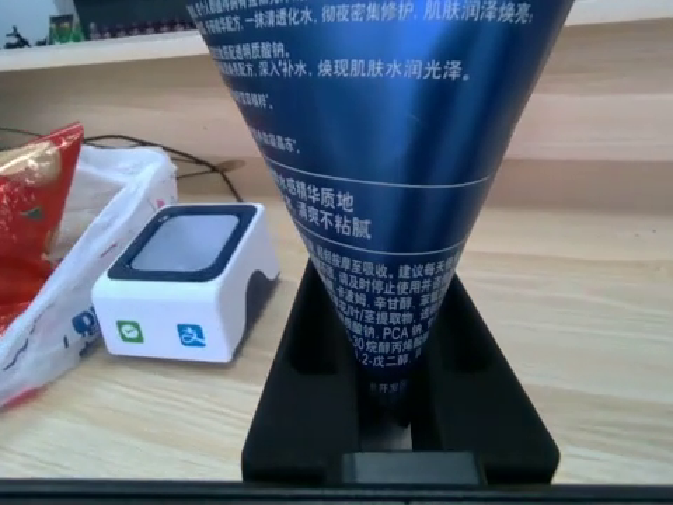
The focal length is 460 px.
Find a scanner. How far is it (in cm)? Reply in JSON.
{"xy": [189, 281], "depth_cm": 29.5}
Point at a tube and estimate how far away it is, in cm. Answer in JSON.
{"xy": [370, 183], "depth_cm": 6.0}
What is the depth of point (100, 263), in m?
0.327
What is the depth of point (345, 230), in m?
0.066
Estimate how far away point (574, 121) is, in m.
0.491
